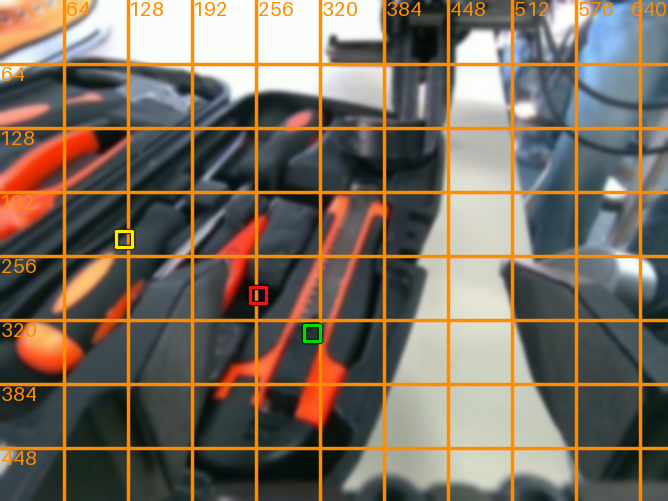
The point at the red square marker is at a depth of 17 cm.
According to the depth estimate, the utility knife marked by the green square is 15 cm from the camera.
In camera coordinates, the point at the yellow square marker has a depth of 17 cm.
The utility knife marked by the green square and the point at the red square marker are 4 cm apart.
